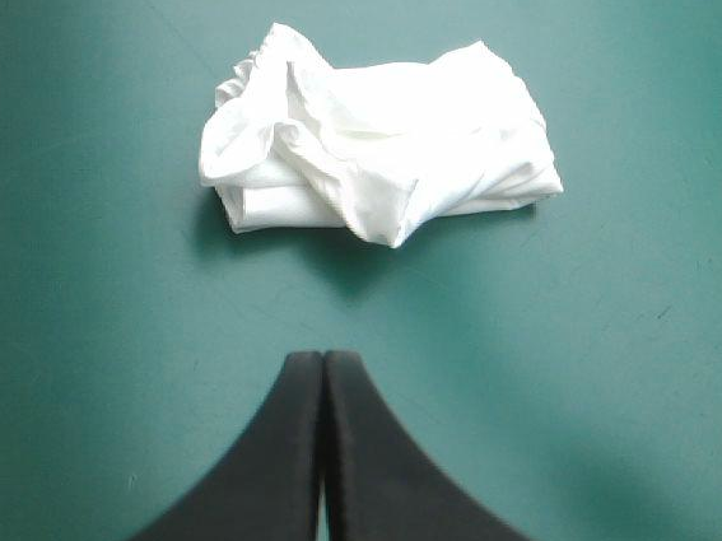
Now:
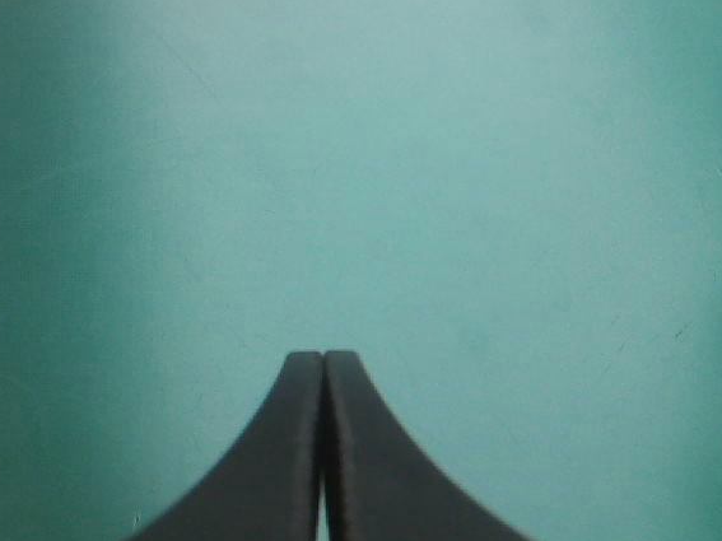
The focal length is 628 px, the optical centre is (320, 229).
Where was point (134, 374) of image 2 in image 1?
[128, 344]
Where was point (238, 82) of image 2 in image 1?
[238, 60]
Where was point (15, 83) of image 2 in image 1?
[15, 54]
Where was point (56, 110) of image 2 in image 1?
[56, 82]
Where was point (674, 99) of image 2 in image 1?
[671, 90]
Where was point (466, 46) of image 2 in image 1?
[466, 32]
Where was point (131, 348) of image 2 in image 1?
[126, 317]
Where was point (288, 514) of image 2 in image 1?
on the gripper
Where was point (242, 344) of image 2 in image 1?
[236, 317]
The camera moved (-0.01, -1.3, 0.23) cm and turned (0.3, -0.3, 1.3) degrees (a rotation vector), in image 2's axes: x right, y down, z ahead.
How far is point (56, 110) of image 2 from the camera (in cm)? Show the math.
Match in image 1: (56, 82)
Lens distortion: small
Corrected for the turn = (56, 82) rotated by (-0.3, 0.3, -1.3) degrees = (57, 92)
Parallax in y = 92 - 110 = -18 px
Pixels from centre = 92 - 229 = -137 px
Depth = (focal length · move down - pixels from centre · move ahead) / parallax = (628 · (-1.3) - (-137) · 0.23) / (-18) = (-816.4 - (-31.51)) / (-18) = -784.89 / (-18) = 43.6 cm
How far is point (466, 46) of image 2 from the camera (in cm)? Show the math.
Match in image 1: (466, 32)
Lens distortion: small
Corrected for the turn = (466, 32) rotated by (-0.3, 0.3, -1.3) degrees = (465, 32)
Parallax in y = 32 - 46 = -14 px
Pixels from centre = 32 - 229 = -197 px
Depth = (focal length · move down - pixels from centre · move ahead) / parallax = (628 · (-1.3) - (-197) · 0.23) / (-14) = (-816.4 - (-45.31)) / (-14) = -771.09 / (-14) = 55.1 cm
